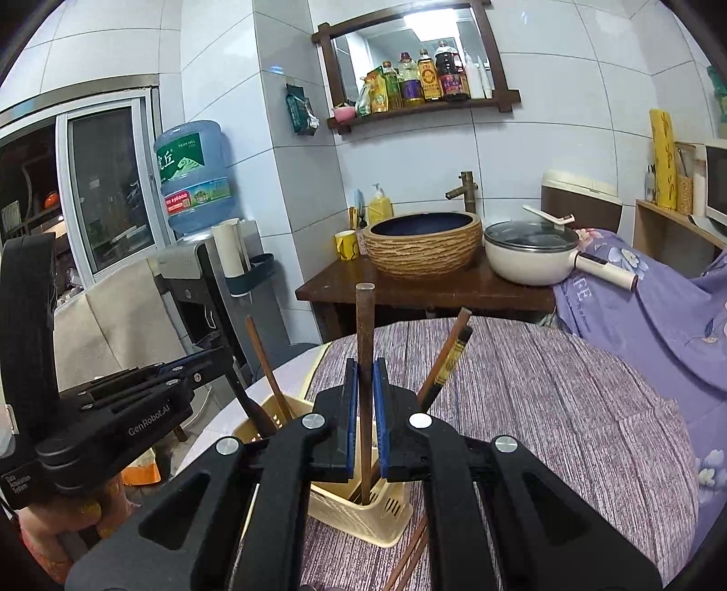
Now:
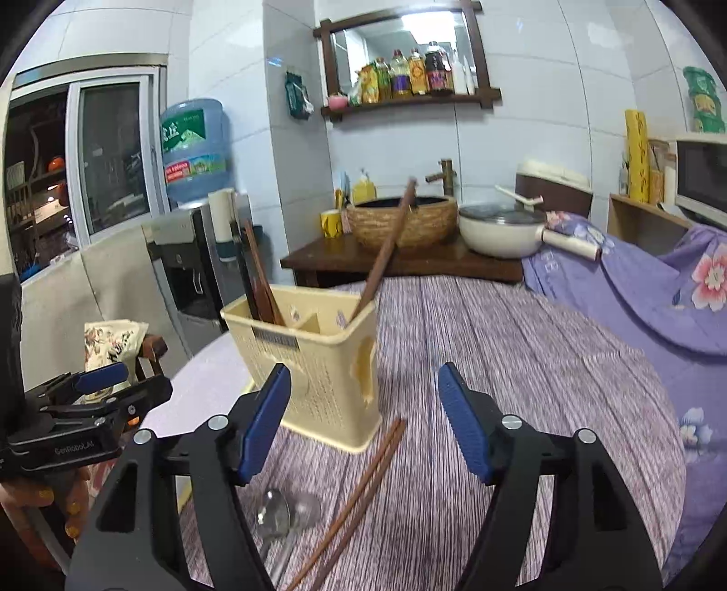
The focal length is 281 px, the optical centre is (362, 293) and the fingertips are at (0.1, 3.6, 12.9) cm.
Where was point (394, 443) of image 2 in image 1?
[425, 538]
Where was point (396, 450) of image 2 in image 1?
[426, 544]
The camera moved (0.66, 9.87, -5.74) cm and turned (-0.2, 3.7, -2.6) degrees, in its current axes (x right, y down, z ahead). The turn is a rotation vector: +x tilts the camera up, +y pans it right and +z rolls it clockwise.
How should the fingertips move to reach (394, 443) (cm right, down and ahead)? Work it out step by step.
In image 1: (425, 538)
Lens distortion: too large to triangulate
Depth by eye: about 26.7 cm
Right of the camera: about 3.4 cm
Down from the camera: about 16.1 cm
From the fingertips = (right, down, depth) - fingertips = (3.4, 16.1, 26.7) - (0.1, 3.6, 12.9) = (3.3, 12.5, 13.8) cm
Between the fingers? no
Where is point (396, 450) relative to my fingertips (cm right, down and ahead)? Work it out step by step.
In image 1: (426, 544)
Lens distortion: too large to triangulate
Depth by eye: about 26.1 cm
Right of the camera: about 3.5 cm
Down from the camera: about 16.6 cm
From the fingertips = (right, down, depth) - fingertips = (3.5, 16.6, 26.1) - (0.1, 3.6, 12.9) = (3.4, 13.0, 13.2) cm
Between the fingers? no
